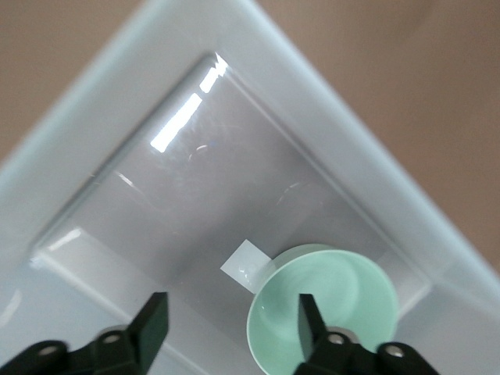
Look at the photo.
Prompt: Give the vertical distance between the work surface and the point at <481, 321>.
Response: About 4.0 centimetres.

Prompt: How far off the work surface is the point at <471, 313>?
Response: About 3.3 centimetres.

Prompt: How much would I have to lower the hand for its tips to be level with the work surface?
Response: About 9.3 centimetres.

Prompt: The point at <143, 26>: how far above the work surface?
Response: About 9.9 centimetres.

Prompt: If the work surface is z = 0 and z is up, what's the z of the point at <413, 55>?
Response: About 0.0 centimetres.

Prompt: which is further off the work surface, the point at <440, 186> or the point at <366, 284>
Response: The point at <366, 284>.

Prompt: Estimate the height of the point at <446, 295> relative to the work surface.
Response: About 1.5 centimetres.

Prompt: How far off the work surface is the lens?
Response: About 24.4 centimetres.

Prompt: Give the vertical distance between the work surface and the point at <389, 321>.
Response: About 3.8 centimetres.

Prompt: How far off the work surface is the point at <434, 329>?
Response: About 2.4 centimetres.

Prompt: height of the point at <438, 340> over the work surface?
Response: About 3.1 centimetres.

